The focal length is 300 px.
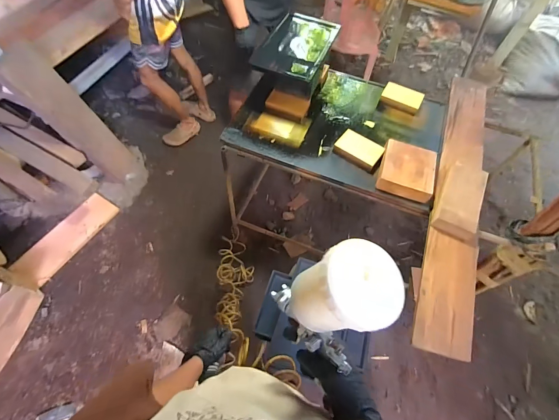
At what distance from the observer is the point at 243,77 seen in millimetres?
1571

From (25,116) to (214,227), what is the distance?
47.97 inches

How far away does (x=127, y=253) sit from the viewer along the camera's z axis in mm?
1726

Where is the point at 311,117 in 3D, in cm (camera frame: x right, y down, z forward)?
(13.4, -38.3, 122.3)

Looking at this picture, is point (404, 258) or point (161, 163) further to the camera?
point (161, 163)

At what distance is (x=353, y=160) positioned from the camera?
1.13m

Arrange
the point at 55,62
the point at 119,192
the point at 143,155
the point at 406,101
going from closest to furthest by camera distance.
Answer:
the point at 406,101 < the point at 55,62 < the point at 119,192 < the point at 143,155

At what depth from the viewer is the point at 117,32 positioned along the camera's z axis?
184.6 cm

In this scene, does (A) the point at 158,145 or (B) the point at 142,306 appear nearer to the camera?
(B) the point at 142,306

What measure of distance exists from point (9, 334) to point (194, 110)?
1.75m

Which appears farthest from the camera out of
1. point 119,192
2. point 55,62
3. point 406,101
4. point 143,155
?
point 143,155

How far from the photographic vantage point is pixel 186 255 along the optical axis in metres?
1.73

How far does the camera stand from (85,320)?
155.7 centimetres

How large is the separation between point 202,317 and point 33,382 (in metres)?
0.83

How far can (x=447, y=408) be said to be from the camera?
4.788 ft

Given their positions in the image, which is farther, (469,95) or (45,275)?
(45,275)

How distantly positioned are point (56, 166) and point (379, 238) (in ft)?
6.44

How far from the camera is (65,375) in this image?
147.2cm

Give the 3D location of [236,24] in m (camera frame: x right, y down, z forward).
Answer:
(-0.195, -0.846, 1.353)

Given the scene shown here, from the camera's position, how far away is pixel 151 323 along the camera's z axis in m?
1.57

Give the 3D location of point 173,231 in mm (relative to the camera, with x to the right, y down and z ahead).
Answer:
(-638, 131, 1789)

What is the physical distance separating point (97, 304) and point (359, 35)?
2.42 meters

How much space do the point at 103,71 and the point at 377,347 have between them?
2.35 metres
